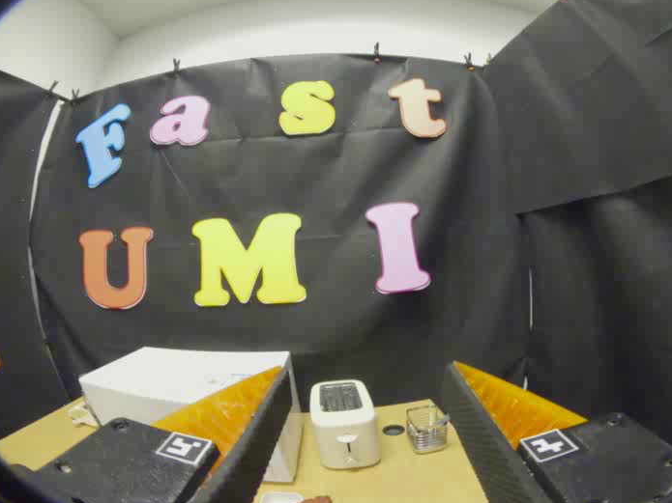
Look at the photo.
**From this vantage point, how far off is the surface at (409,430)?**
about 60.8 centimeters

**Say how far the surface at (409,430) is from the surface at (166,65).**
about 167.1 centimeters

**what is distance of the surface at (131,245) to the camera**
about 88.8 centimeters

